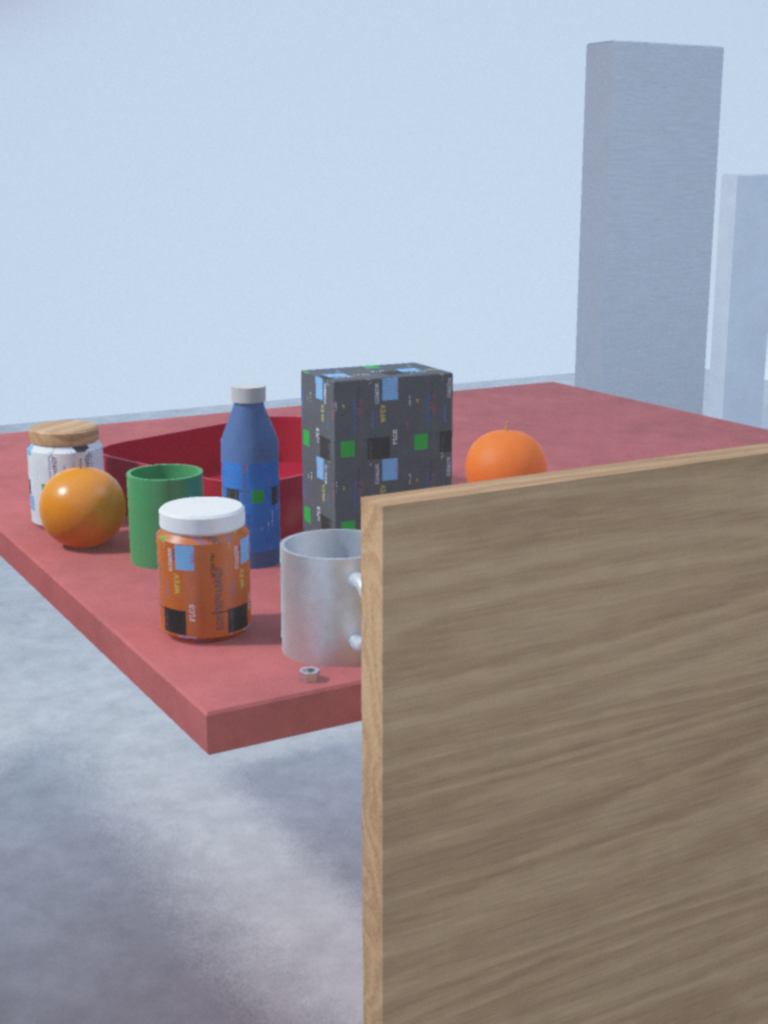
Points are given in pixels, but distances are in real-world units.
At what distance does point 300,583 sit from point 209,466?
60.8cm

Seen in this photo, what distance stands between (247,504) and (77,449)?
215 millimetres

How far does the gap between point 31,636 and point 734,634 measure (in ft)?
8.31

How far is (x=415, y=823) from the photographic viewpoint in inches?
25.49

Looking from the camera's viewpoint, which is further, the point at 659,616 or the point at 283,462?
the point at 283,462

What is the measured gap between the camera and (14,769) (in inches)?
93.60

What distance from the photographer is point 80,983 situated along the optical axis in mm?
1754

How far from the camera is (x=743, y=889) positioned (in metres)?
0.78

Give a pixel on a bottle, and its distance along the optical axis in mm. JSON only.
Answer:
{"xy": [253, 471], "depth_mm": 1145}

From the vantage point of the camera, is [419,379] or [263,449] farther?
[263,449]

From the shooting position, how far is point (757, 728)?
754 millimetres

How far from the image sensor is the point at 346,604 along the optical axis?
92.7 centimetres

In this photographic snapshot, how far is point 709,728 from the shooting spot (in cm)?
73.5

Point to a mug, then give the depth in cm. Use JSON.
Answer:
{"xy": [321, 597], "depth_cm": 92.6}

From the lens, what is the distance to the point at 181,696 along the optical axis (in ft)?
2.94

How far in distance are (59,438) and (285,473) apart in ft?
1.05

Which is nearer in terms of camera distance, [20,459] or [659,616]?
[659,616]

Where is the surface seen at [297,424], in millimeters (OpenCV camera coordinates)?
(-100, -102, 1562)

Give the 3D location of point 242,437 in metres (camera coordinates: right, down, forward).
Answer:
(-0.120, -0.063, 1.140)
